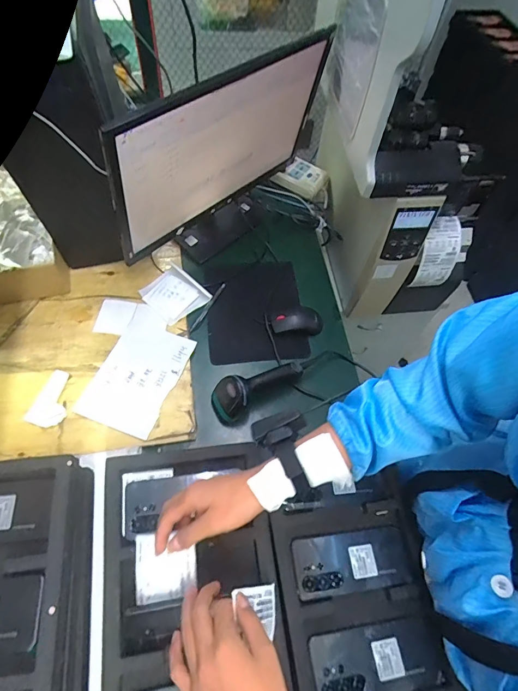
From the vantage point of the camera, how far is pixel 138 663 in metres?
0.46

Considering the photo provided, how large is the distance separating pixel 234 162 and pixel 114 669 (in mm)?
859

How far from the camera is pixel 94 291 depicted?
0.84 m

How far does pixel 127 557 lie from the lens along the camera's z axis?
0.51 meters

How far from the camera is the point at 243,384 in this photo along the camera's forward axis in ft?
2.24

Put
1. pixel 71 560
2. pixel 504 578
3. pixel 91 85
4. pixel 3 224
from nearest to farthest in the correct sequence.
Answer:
pixel 504 578 < pixel 71 560 < pixel 91 85 < pixel 3 224

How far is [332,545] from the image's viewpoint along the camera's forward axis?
0.59 m

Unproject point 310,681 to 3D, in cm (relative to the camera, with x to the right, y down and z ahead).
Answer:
(6.6, 43.2, 50.4)

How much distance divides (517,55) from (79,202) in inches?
76.58

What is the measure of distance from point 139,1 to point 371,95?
0.56 metres

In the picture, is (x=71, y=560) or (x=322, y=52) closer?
(x=71, y=560)

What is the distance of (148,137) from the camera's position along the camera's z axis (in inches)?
22.89

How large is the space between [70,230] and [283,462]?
605mm

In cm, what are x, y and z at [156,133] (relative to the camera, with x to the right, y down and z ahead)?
(-15.3, -31.7, 58.6)

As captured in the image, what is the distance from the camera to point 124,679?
451 millimetres

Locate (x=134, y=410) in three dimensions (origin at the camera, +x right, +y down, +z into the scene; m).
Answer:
(-0.224, 0.117, 0.708)

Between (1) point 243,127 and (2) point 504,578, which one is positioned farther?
(1) point 243,127

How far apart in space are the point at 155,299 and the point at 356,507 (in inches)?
21.71

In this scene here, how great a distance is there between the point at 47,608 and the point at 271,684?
0.27m

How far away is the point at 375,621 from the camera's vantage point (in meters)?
0.55

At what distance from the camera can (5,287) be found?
2.495 ft

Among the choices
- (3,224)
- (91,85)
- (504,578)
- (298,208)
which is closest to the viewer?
(504,578)

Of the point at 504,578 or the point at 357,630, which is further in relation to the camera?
the point at 357,630
